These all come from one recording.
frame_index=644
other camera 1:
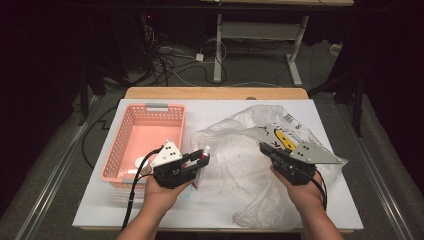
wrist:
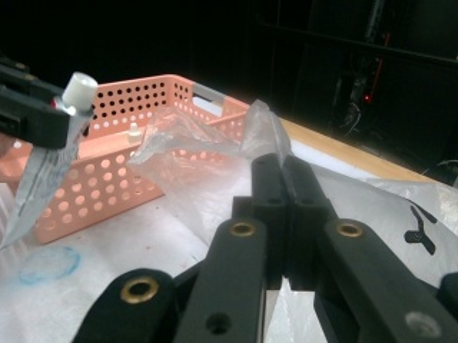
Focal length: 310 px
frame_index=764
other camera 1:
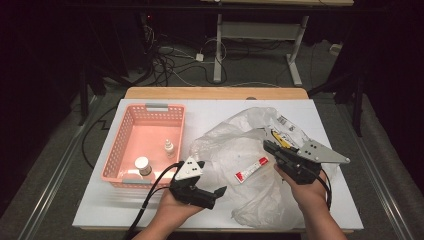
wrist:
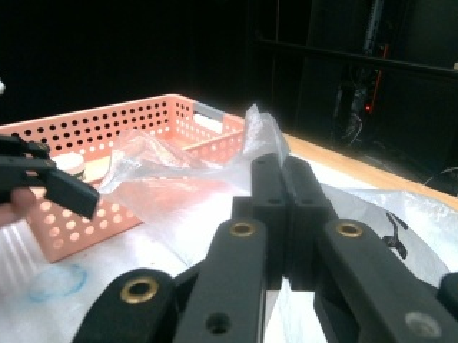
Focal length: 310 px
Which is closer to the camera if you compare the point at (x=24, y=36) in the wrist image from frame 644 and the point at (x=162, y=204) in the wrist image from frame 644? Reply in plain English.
Going with the point at (x=162, y=204) in the wrist image from frame 644.
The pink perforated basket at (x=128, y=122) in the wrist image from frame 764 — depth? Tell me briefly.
It's about 0.524 m away.
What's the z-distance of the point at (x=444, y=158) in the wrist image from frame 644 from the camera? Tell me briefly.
I'd estimate 1.554 m.
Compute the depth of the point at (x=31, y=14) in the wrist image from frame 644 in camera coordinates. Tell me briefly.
0.898 m.
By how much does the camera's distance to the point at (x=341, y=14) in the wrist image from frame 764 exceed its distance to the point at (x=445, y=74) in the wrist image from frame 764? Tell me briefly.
I'd say 0.557 m.
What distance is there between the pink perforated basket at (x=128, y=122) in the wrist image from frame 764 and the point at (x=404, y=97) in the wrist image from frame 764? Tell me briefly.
I'd say 1.738 m.
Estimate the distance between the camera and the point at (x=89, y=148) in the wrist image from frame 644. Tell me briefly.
0.482 m.
